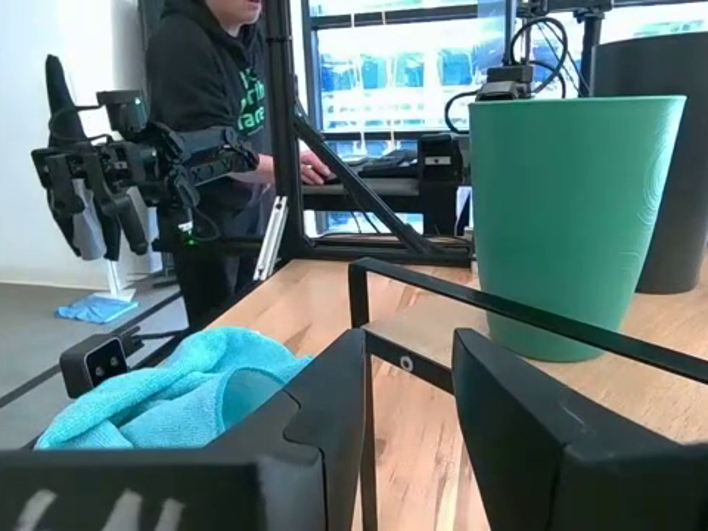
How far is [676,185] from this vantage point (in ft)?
0.77

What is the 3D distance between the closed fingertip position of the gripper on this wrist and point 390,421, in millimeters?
307

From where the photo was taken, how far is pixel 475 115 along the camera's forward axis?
176mm

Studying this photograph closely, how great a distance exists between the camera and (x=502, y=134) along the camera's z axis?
0.547ft

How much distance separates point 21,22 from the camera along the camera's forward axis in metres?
2.67

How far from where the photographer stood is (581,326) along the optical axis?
0.15 m

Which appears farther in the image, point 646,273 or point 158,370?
point 158,370

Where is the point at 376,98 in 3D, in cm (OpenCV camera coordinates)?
(17.8, -127.4, 364.3)

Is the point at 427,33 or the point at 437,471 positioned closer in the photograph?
the point at 437,471

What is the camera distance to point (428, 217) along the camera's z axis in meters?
1.12

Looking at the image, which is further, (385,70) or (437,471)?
(385,70)

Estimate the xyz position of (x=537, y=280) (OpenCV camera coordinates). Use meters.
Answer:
(0.069, 0.006, 0.177)

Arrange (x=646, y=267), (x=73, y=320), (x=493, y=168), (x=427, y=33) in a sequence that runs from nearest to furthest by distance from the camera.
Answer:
(x=493, y=168)
(x=646, y=267)
(x=73, y=320)
(x=427, y=33)

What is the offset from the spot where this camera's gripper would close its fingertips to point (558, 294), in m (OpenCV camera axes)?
(0.062, -0.008, 0.067)

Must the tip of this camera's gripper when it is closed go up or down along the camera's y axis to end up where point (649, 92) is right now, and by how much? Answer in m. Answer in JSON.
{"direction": "up", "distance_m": 0.102}

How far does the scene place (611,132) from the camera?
5.94 inches

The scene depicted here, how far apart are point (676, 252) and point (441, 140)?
373 millimetres

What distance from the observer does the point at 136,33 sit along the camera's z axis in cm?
306.5

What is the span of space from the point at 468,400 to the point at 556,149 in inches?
4.04

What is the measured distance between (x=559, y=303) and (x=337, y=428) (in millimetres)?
138

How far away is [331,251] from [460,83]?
3092mm

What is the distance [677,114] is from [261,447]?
0.17 meters

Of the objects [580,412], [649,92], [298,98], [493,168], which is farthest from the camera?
[298,98]

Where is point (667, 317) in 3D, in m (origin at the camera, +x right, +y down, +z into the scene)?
(0.155, 0.026, 0.229)

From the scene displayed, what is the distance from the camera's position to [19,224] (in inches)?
123.55

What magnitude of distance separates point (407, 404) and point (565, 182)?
0.30 metres

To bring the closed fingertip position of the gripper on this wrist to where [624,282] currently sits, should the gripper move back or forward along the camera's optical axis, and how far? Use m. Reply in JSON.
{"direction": "forward", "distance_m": 0.070}
